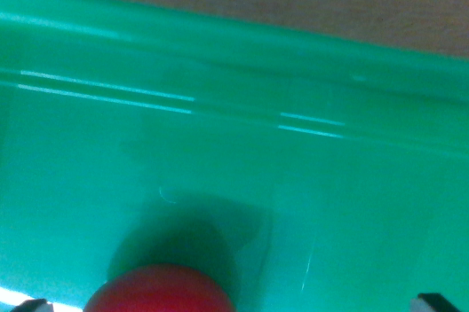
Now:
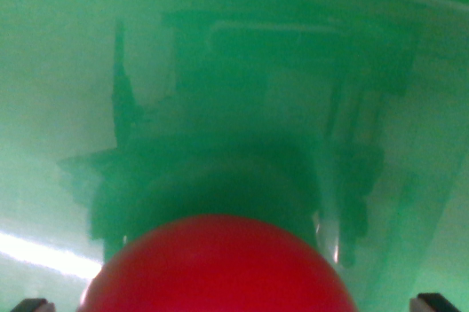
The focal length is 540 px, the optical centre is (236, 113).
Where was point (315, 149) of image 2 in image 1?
[220, 221]
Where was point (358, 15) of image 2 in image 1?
[238, 139]
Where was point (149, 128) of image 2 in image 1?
[117, 216]
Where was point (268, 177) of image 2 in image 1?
[193, 241]
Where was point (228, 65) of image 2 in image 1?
[163, 174]
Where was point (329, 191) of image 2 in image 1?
[231, 246]
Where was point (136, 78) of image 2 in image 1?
[107, 186]
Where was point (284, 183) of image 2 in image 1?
[203, 244]
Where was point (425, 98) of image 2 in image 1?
[284, 185]
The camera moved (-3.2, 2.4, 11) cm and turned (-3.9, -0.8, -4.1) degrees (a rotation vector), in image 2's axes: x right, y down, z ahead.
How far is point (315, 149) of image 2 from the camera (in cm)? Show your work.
Same point in image 1: (220, 221)
Lens distortion: small
Corrected for the turn = (220, 221) rotated by (3.9, 0.8, 4.1) degrees = (221, 182)
Parallax in x = 221 − 315 = -94 px
Pixels from centre = 221 − 236 = -15 px
Depth = (focal length × move right − pixels from centre × move ahead) / parallax = (540 × (-3.2) − (-15) × 11) / (-94) = (-1728 − (-165)) / (-94) = -1563 / (-94) = 16.6 cm
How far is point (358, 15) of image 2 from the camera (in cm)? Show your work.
Same point in image 1: (238, 139)
Lens distortion: small
Corrected for the turn = (238, 139) rotated by (3.9, 0.8, 4.1) degrees = (245, 103)
Parallax in x = 245 − 358 = -113 px
Pixels from centre = 245 − 236 = 9 px
Depth = (focal length × move right − pixels from centre × move ahead) / parallax = (540 × (-3.2) − 9 × 11) / (-113) = (-1728 − 99) / (-113) = -1827 / (-113) = 16.2 cm
